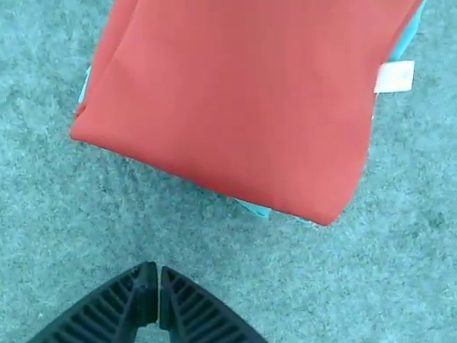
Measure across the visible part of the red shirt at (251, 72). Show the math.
Physical size ~ 14.4 cm
Endpoints: (107, 25), (373, 112)
Apparent size = sqrt((373 - 107)**2 + (112 - 25)**2) = 280 px
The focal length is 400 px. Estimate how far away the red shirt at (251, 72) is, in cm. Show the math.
Distance = focal length * physical size / apparent size = 400 * 14.4 / 280 = 20.6 cm
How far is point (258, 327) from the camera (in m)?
0.27
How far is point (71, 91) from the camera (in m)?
0.26
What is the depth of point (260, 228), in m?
0.27
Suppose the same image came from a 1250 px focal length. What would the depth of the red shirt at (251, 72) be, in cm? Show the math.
Distance = focal length * physical size / apparent size = 1250 * 14.4 / 280 = 64.3 cm
